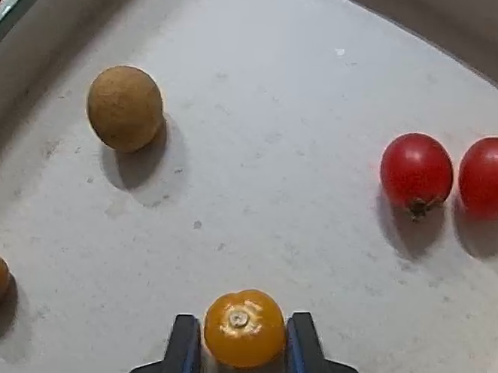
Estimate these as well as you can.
[request] If the gripper were directly over the red tomato seen at x=416, y=166 but should be over the yellow tomato seen at x=244, y=322, which way should it shift to correct the error, left or right?
A: right
B: left
[reply] B
[request] After applying np.flipud to the image, which would appear higher, the red tomato seen at x=416, y=166 or the yellow tomato seen at x=244, y=322?
A: the yellow tomato
B: the red tomato
[reply] A
[request] Split the photo with one vertical cut so the red tomato seen at x=416, y=166 and the yellow tomato seen at x=244, y=322 land in different parts: is the yellow tomato seen at x=244, y=322 in the right or left part?
A: right
B: left
[reply] B
[request] If the image were displayed upside down on a monitor, which of the red tomato seen at x=416, y=166 or the yellow tomato seen at x=244, y=322 would a viewer see further up the screen?
A: the red tomato
B: the yellow tomato
[reply] B
